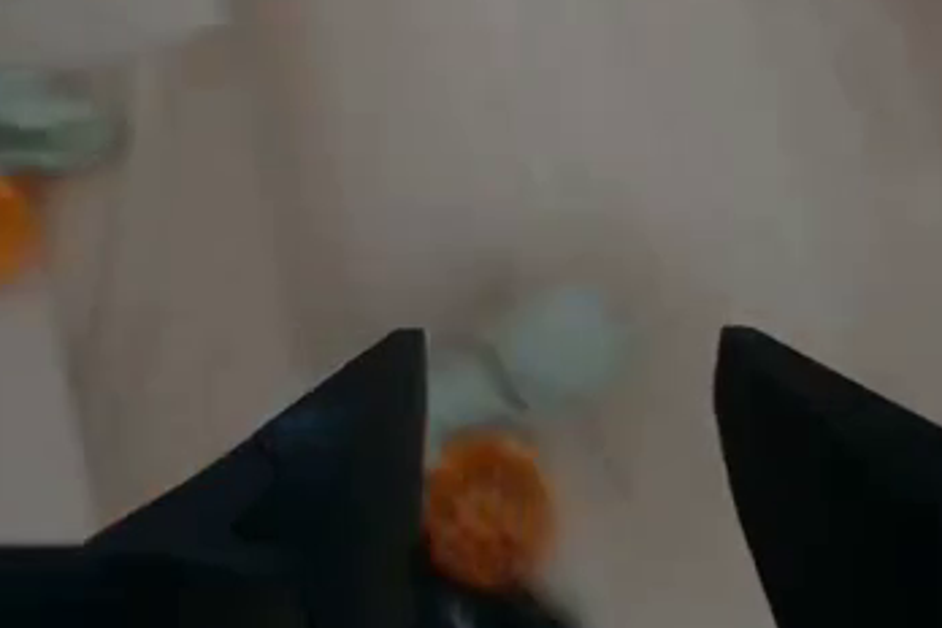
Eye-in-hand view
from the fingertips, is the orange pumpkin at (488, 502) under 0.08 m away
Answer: Yep
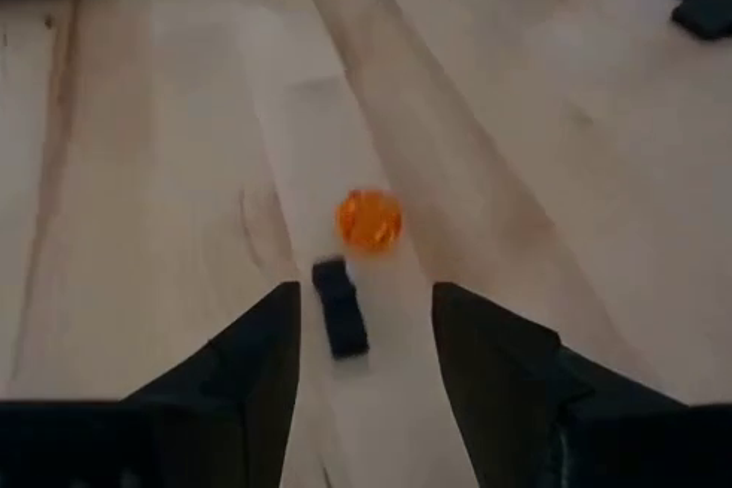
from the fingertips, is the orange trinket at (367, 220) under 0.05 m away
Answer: Nope
